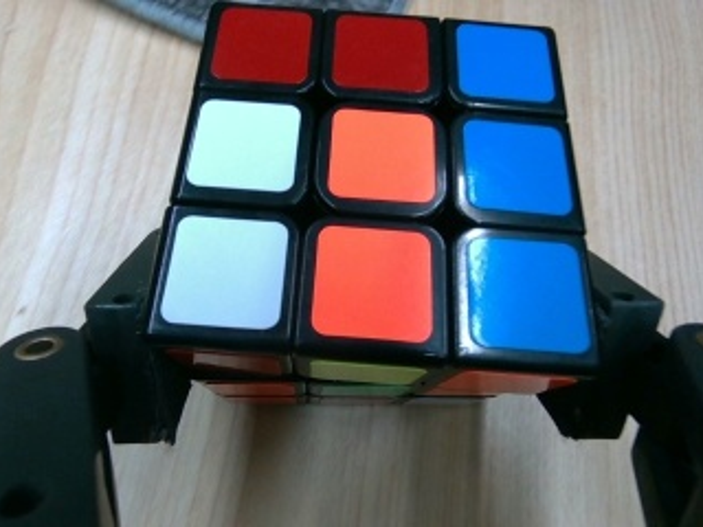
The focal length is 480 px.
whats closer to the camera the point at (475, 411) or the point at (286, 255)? The point at (286, 255).
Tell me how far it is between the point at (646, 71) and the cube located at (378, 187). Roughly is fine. 132 millimeters.
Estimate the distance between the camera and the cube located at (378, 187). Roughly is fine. 68 millimeters.
